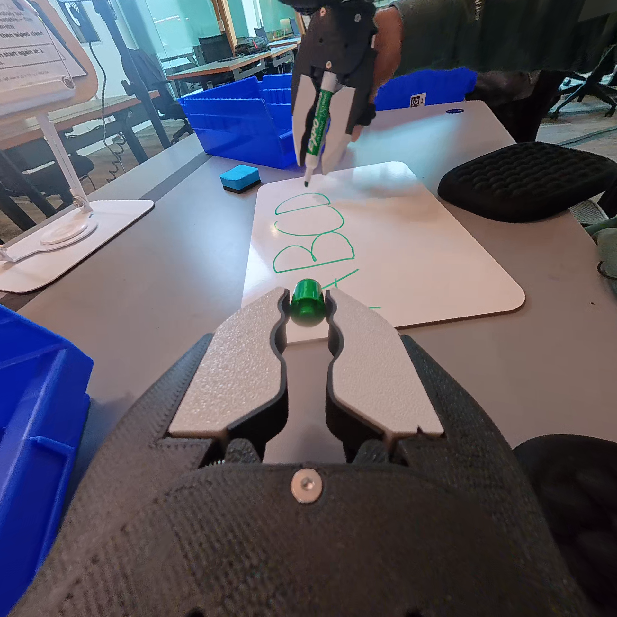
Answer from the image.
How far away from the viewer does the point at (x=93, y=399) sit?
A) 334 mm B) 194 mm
B
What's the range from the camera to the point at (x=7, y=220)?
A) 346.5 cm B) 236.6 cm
B
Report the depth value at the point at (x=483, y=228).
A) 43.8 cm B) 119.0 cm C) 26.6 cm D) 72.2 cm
C
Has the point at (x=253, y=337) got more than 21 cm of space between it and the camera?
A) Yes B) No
B
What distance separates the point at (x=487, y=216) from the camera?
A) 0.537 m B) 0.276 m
B
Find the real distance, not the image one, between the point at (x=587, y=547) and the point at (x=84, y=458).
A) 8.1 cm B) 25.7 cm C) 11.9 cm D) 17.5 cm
B
